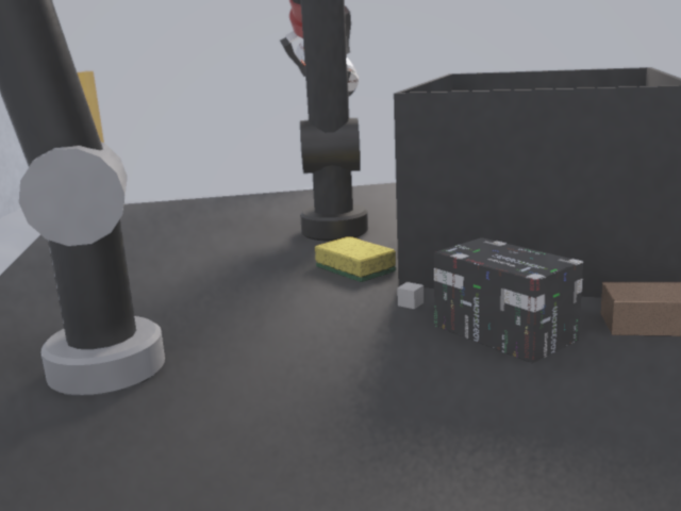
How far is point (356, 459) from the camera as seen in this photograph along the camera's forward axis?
1.548ft

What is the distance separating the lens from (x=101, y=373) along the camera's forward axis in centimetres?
57.2

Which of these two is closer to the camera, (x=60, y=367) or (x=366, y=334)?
(x=60, y=367)

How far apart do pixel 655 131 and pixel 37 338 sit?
2.145 feet

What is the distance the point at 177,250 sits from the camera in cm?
99.2

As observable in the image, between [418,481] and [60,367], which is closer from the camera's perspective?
[418,481]

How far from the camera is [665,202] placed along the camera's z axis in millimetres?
687

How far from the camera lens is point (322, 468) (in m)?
0.463

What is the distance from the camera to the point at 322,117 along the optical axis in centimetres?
96.4

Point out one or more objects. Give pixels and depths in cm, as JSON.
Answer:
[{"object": "block", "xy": [410, 295], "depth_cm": 72.9}, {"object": "box", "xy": [509, 297], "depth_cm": 59.8}, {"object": "sponge", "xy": [355, 259], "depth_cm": 81.9}]

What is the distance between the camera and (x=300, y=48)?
1409 mm

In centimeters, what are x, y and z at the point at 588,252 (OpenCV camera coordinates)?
(26.3, -0.3, 72.4)

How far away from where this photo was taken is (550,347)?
607 mm

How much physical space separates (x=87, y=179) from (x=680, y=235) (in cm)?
56.4

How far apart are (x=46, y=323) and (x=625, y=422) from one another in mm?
583

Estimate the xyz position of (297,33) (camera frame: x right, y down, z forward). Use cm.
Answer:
(-8.1, -41.6, 128.9)

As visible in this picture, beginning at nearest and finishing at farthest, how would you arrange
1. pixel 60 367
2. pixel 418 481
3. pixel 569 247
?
pixel 418 481 < pixel 60 367 < pixel 569 247

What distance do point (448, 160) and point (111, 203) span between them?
1.182ft
